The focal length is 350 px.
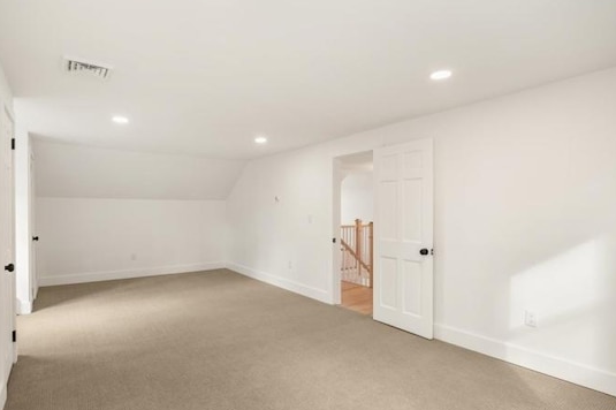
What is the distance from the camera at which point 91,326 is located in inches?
161

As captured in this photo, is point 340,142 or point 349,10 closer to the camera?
point 349,10

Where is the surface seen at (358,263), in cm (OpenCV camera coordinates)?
(102, 118, 711)

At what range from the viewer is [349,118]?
13.1ft

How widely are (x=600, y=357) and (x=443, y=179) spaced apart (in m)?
1.95

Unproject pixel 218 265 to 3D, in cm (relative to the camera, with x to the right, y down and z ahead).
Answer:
(-208, 139, 803)

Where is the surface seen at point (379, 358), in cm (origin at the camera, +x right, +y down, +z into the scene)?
(66, 143, 327)

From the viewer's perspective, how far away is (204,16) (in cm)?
192

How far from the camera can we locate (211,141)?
5.25 metres

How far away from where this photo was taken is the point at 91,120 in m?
4.06

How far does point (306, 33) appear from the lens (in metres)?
2.12

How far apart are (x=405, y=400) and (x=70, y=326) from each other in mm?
3848

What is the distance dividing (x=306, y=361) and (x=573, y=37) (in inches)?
123

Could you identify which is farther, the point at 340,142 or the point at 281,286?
the point at 281,286

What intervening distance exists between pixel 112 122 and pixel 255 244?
359 cm

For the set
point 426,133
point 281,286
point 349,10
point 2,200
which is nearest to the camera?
point 349,10

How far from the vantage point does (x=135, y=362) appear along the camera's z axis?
3.15m

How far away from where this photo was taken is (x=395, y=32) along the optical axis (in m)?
2.11

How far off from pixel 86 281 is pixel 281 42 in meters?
6.37

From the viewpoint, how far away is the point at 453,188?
3.70 metres

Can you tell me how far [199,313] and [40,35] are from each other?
3551 mm

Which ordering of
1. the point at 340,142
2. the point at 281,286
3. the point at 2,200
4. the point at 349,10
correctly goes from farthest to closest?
the point at 281,286, the point at 340,142, the point at 2,200, the point at 349,10

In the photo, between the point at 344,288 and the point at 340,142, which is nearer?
the point at 340,142
